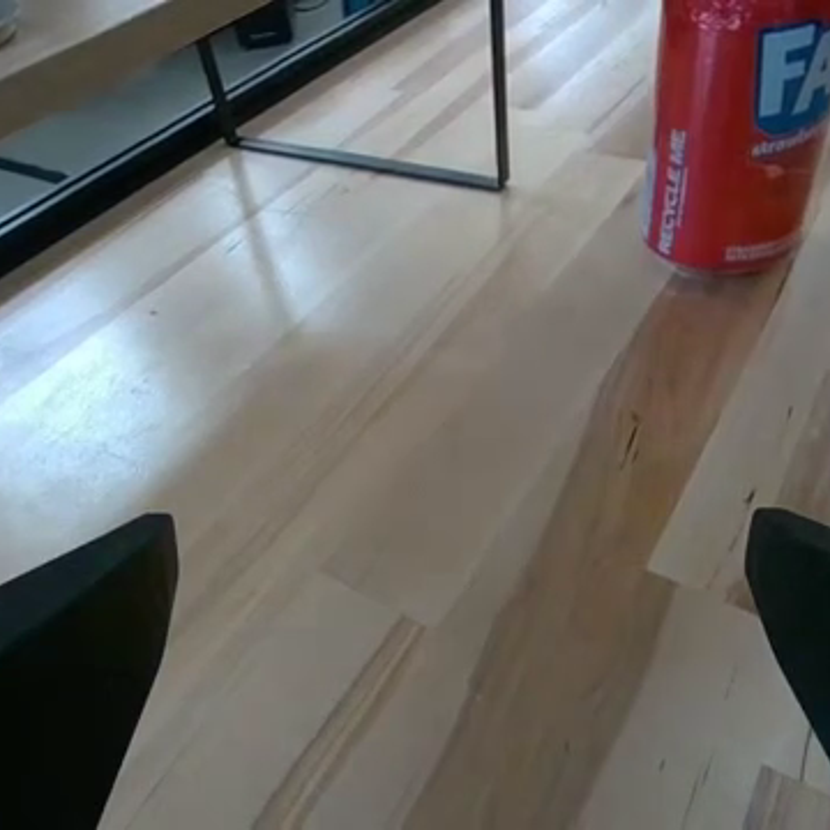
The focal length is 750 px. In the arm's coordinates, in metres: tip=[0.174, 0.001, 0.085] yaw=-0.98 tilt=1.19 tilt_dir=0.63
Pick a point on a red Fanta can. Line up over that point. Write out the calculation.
Red Fanta can: at (750, 56)
Going straight down, the gripper lands at: (487, 818)
Error right in the picture ~ 0.114 m
Error up in the picture ~ 0.205 m
Picture right, in the arm's axes = (cos(yaw), sin(yaw)) = (cos(-0.98), sin(-0.98)) = (0.557, -0.830)
Picture up, in the arm's axes = (-sin(yaw), cos(yaw)) = (0.830, 0.557)
Move = error right * picture right + error up * picture up = 0.114 * (0.557, -0.830) + 0.205 * (0.830, 0.557) = (0.234, 0.020) m
Goal = tip + move = (0.174, 0.001) + (0.234, 0.020) = (0.408, 0.021) m
Distance to move = sqrt(0.234**2 + 0.020**2) = 0.235 m
Lined up already (within 0.02 m)? 0.235 >= 0.02, so no
